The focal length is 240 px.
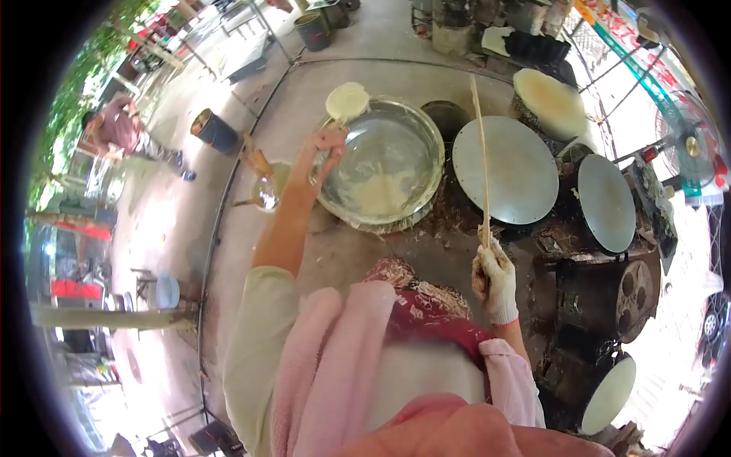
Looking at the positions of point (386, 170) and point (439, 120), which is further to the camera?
point (439, 120)

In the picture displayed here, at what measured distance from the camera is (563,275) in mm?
1000

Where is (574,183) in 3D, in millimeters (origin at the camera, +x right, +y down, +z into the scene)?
(701, -219, 623)

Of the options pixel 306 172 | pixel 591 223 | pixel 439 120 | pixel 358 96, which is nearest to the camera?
pixel 306 172

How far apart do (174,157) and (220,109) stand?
762 millimetres

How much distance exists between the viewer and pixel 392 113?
2.885ft

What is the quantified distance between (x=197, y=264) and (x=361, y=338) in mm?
2110

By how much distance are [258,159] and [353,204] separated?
0.526 metres

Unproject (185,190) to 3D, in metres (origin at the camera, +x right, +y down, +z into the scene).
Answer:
(-1.960, -0.522, 1.660)

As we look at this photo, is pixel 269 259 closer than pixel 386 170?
Yes

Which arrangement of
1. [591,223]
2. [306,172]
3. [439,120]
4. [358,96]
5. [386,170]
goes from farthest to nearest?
[439,120]
[386,170]
[591,223]
[358,96]
[306,172]

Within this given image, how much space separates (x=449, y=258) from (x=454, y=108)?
35.29 inches

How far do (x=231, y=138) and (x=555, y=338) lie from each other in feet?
9.624

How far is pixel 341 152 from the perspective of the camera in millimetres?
382

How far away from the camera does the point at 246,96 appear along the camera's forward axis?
1792mm

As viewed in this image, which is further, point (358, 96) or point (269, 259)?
point (358, 96)

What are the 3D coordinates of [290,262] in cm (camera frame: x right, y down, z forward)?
(-16.5, 3.4, 39.7)

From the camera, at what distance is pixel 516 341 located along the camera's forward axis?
36.3cm

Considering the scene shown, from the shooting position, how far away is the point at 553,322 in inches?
41.04

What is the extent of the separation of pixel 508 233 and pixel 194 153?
291.9cm

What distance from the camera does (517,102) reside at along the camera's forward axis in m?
0.772

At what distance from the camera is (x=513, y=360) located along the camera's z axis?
0.240 m

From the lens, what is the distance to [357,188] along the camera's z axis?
94.2 centimetres
